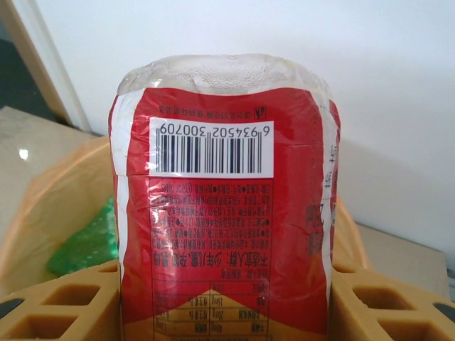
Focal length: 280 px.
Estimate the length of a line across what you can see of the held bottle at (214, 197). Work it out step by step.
Real size ≈ 5.3 cm
Opposite edges: (115, 197), (335, 197)
Size in the image = 335 - 115 = 220 px
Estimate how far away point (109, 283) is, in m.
0.072
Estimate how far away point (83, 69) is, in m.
0.590
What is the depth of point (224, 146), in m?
0.061
